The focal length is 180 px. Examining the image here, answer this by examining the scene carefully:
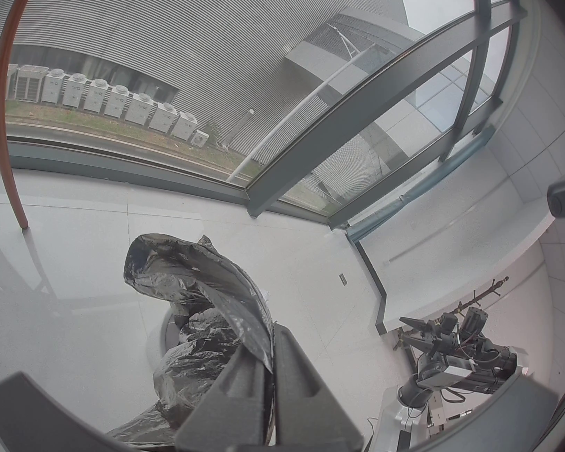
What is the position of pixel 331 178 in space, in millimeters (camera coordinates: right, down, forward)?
(395, -383, 1438)

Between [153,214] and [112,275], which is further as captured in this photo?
[153,214]

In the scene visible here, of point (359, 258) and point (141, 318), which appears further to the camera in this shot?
point (359, 258)

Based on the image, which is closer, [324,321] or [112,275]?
[112,275]

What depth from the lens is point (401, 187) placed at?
2448 mm

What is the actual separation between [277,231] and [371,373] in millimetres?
1343

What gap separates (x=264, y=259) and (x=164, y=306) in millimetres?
551

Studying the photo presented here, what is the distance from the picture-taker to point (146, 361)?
0.987 feet

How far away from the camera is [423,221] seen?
2.406 metres

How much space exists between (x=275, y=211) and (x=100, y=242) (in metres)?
1.059

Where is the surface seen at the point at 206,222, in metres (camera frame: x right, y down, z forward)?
(-0.331, -0.016, 0.743)

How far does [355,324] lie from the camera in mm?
1332

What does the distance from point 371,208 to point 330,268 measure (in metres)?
1.623

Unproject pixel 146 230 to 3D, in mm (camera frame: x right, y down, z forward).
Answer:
(-453, 9, 505)

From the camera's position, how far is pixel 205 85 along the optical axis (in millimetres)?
474

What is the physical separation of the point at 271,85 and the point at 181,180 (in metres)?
0.526

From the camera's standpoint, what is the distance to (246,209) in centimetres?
105.1

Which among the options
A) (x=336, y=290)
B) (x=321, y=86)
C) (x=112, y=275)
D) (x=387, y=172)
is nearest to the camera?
(x=112, y=275)

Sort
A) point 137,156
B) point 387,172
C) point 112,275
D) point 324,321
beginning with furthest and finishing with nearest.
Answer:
point 387,172 → point 324,321 → point 137,156 → point 112,275

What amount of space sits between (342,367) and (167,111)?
149.5cm

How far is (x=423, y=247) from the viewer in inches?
93.38

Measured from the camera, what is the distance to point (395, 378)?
1440 mm

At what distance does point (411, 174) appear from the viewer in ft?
5.937
